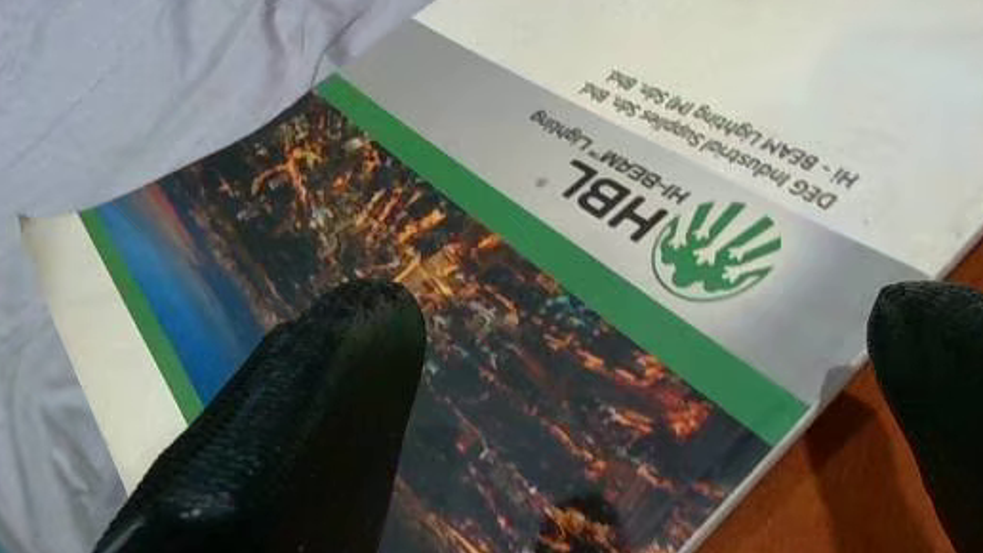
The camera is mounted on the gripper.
Let's figure out how wide the green handprint logo is.
0.026m

Distance of the green handprint logo from the lens?
0.156m

